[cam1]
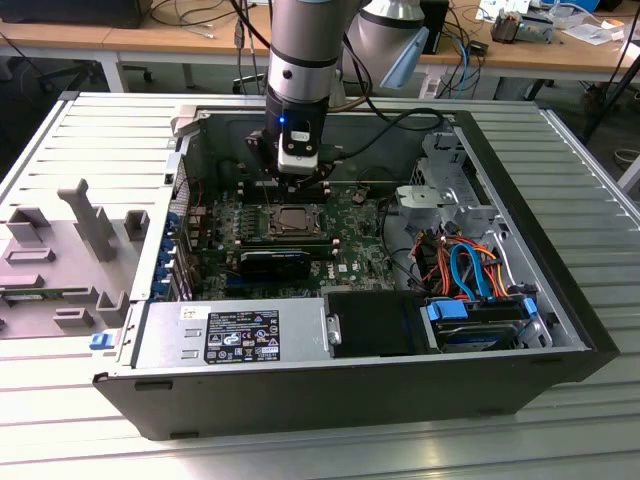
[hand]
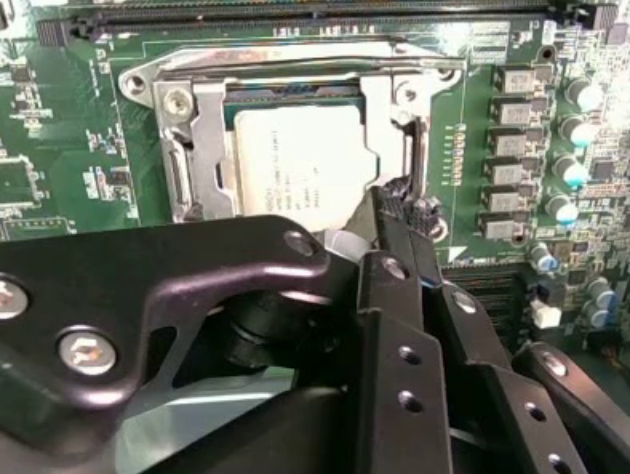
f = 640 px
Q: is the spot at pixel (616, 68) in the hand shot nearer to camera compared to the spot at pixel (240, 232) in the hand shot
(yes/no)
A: no
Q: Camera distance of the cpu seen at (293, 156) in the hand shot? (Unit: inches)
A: 7.8
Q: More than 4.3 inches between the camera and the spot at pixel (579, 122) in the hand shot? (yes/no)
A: yes
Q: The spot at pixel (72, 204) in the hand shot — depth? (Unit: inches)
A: 8.2
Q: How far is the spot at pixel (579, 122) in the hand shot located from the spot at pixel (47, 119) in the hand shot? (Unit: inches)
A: 6.5
